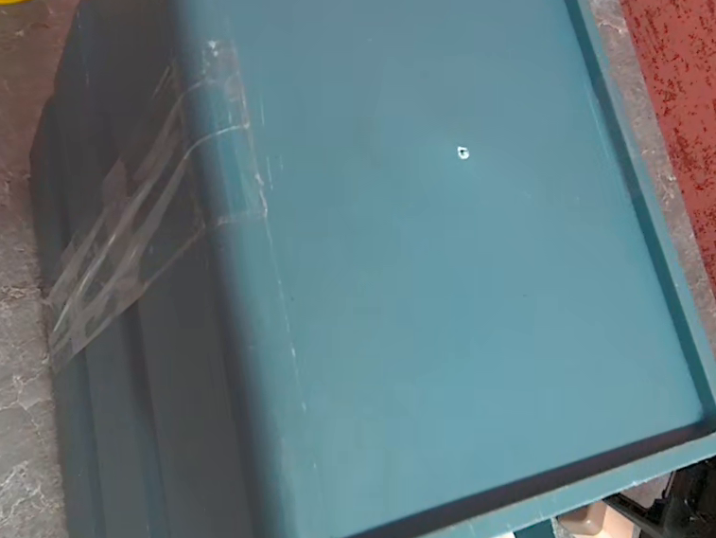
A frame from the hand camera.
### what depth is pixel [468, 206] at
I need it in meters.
0.211 m

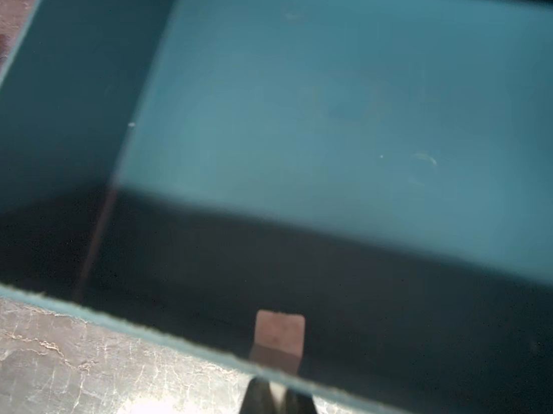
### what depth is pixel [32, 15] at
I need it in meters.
0.100 m

